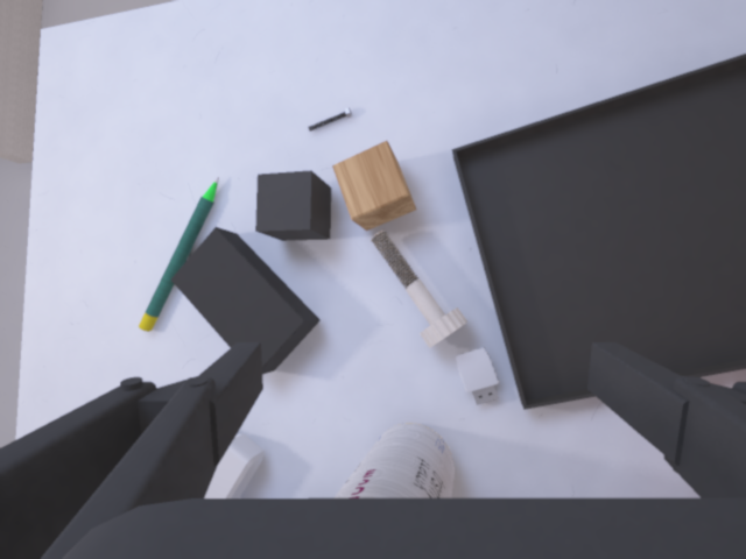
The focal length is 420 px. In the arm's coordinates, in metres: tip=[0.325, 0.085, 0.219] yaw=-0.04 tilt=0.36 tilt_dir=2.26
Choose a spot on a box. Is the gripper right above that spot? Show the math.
Box: pixel (244, 297)
Spot straight below the gripper: (451, 338)
Offset right in the picture ≈ -0.133 m
Offset up in the picture ≈ 0.027 m
Picture right, in the arm's axes = (cos(yaw), sin(yaw)) = (cos(-0.04), sin(-0.04)) = (0.999, -0.040)
Picture up, in the arm's axes = (-sin(yaw), cos(yaw)) = (0.040, 0.999)
Move = offset right · picture right + offset up · picture up = -0.133 · (0.999, -0.040) + 0.027 · (0.040, 0.999) = (-0.132, 0.032) m
Target = tip + move = (0.325, 0.085) + (-0.132, 0.032) = (0.193, 0.117) m
Distance to move = √((-0.132)² + 0.032²) = 0.136 m
Lined up (within 0.02 m)? 0.136 ≥ 0.02, so no
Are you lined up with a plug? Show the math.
Plug: pixel (478, 375)
Spot straight below the gripper: (451, 338)
Offset right in the picture ≈ 0.017 m
Offset up in the picture ≈ -0.022 m
Picture right, in the arm's axes = (cos(yaw), sin(yaw)) = (cos(-0.04), sin(-0.04)) = (0.999, -0.040)
Picture up, in the arm's axes = (-sin(yaw), cos(yaw)) = (0.040, 0.999)
Move = offset right · picture right + offset up · picture up = 0.017 · (0.999, -0.040) + (-0.022) · (0.040, 0.999) = (0.016, -0.023) m
Target = tip + move = (0.325, 0.085) + (0.016, -0.023) = (0.341, 0.062) m
Distance to move = √(0.016² + (-0.023)²) = 0.028 m
Lined up (within 0.02 m)? 0.028 ≥ 0.02, so no
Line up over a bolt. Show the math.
Bolt: pixel (419, 292)
Spot straight below the gripper: (451, 338)
Offset right in the picture ≈ -0.018 m
Offset up in the picture ≈ 0.029 m
Picture right, in the arm's axes = (cos(yaw), sin(yaw)) = (cos(-0.04), sin(-0.04)) = (0.999, -0.040)
Picture up, in the arm's axes = (-sin(yaw), cos(yaw)) = (0.040, 0.999)
Move = offset right · picture right + offset up · picture up = -0.018 · (0.999, -0.040) + 0.029 · (0.040, 0.999) = (-0.017, 0.030) m
Target = tip + move = (0.325, 0.085) + (-0.017, 0.030) = (0.308, 0.115) m
Distance to move = √((-0.017)² + 0.030²) = 0.034 m
Lined up before moving (within 0.02 m)? 0.034 ≥ 0.02, so no
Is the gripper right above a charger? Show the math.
Charger: pixel (236, 468)
Spot straight below the gripper: (451, 338)
Offset right in the picture ≈ -0.139 m
Offset up in the picture ≈ -0.086 m
Picture right, in the arm's axes = (cos(yaw), sin(yaw)) = (cos(-0.04), sin(-0.04)) = (0.999, -0.040)
Picture up, in the arm's axes = (-sin(yaw), cos(yaw)) = (0.040, 0.999)
Move = offset right · picture right + offset up · picture up = -0.139 · (0.999, -0.040) + (-0.086) · (0.040, 0.999) = (-0.142, -0.080) m
Target = tip + move = (0.325, 0.085) + (-0.142, -0.080) = (0.183, 0.005) m
Distance to move = √((-0.142)² + (-0.080)²) = 0.163 m
Lined up (within 0.02 m)? 0.163 ≥ 0.02, so no
